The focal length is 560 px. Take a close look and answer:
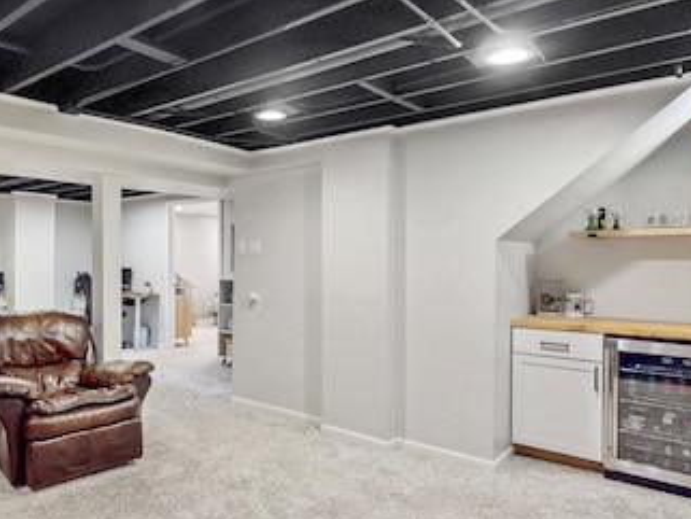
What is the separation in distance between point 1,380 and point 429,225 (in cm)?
311

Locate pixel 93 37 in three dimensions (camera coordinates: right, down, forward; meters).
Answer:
(-1.13, -0.98, 2.31)

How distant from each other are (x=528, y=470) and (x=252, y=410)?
7.65ft

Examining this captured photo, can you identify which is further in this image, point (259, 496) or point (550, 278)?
point (550, 278)

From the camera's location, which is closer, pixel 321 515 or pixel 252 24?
pixel 252 24

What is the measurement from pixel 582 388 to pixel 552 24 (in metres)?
2.42

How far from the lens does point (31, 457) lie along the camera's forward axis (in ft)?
9.75

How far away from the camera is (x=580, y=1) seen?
247 centimetres

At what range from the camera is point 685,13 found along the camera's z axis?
2646 mm

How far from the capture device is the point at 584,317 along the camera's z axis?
442 cm

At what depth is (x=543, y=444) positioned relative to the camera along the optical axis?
164 inches

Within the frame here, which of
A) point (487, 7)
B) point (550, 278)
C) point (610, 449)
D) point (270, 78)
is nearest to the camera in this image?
point (487, 7)

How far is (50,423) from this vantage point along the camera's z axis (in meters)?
3.05

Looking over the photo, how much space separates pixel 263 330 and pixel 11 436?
2.51 meters

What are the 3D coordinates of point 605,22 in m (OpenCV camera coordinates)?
(1.08, -1.03, 2.73)

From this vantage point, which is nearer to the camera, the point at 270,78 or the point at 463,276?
the point at 270,78

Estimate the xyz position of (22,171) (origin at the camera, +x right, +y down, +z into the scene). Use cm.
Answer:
(-276, -75, 431)

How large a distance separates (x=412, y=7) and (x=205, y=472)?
2.92 meters

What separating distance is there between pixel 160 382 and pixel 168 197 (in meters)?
3.40

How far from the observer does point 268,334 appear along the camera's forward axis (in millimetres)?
5132

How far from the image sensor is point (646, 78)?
3459mm

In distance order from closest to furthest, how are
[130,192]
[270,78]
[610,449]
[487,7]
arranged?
[487,7]
[270,78]
[610,449]
[130,192]

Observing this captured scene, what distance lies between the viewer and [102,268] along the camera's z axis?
4.62 meters
